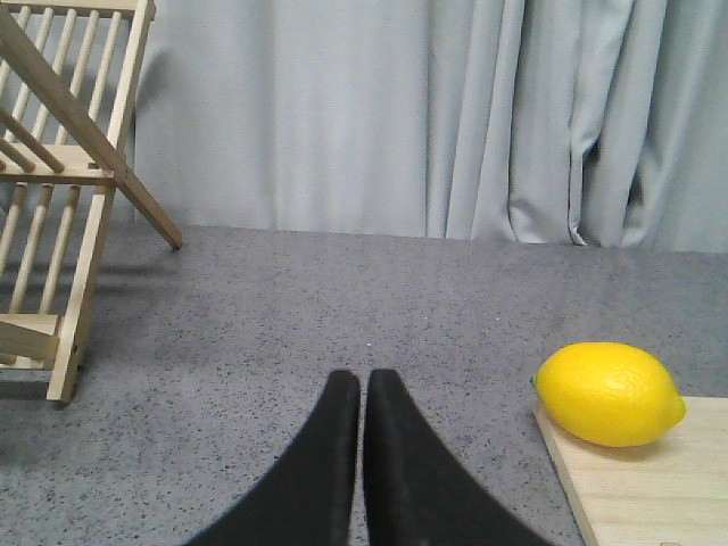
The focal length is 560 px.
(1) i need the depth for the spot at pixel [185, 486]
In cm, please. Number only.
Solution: 35.4
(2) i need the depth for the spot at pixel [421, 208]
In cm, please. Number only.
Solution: 72.2
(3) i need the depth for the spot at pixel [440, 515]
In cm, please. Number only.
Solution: 6.7
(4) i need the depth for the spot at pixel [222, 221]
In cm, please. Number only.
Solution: 72.5
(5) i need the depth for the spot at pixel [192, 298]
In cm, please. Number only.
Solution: 56.0
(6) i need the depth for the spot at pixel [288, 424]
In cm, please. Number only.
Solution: 40.6
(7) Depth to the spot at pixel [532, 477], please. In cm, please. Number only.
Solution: 37.4
